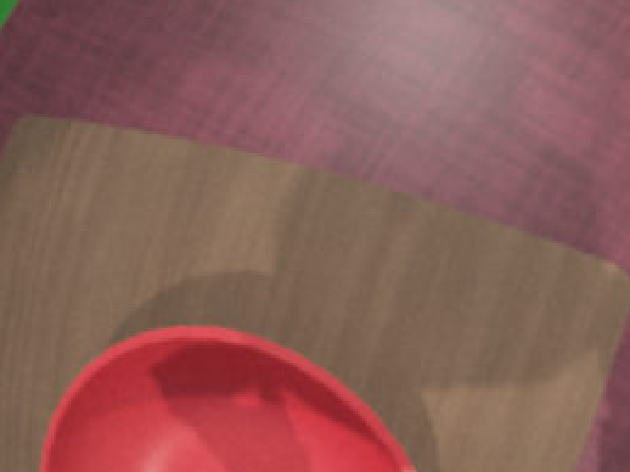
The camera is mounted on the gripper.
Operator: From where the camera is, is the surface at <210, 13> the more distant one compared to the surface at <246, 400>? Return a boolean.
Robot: true
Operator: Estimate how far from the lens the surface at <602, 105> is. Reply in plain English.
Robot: I'd say 15.8cm.
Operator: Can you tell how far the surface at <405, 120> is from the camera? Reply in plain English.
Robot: That's 17.2cm.
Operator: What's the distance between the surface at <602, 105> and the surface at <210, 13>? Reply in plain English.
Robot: ~15.2cm
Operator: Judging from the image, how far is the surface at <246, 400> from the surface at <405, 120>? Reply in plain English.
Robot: Around 10.7cm.
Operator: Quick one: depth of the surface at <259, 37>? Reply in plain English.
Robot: Depth: 18.9cm.
